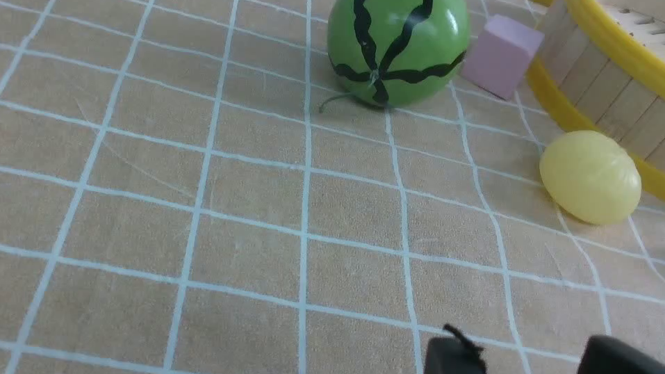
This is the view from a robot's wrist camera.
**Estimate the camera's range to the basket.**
around 360 millimetres

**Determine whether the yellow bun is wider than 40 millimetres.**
yes

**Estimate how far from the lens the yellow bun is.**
around 326 millimetres

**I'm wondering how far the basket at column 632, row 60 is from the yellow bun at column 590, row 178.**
around 88 millimetres

